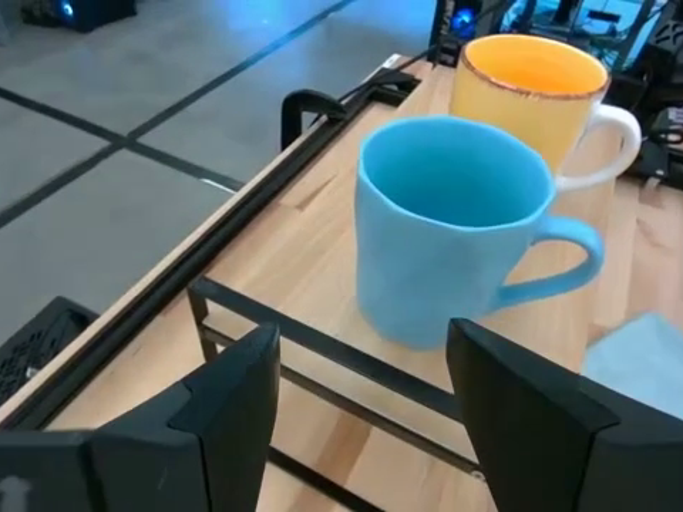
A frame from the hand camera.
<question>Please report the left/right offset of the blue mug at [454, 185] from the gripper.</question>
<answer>Right: 6.1 centimeters</answer>
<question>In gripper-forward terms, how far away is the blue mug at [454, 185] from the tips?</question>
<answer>Roughly 14.7 centimeters</answer>
